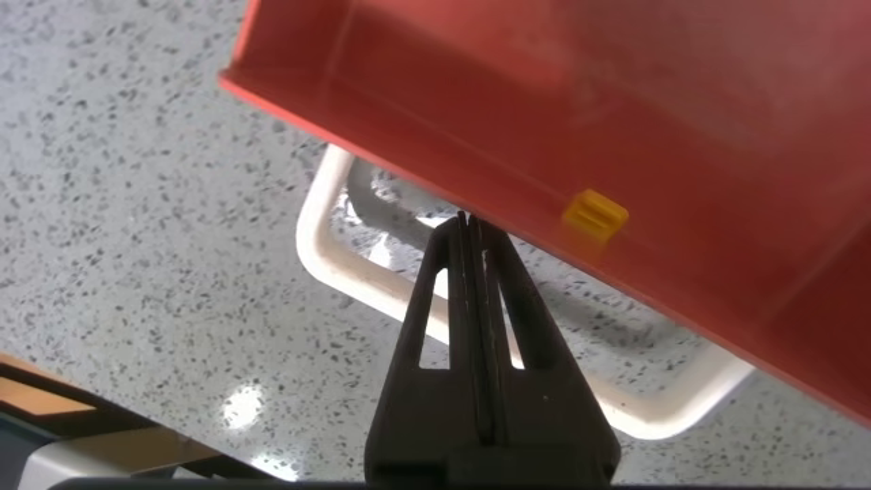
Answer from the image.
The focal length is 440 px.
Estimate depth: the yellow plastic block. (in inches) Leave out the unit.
5.9
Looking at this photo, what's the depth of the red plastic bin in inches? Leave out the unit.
5.9
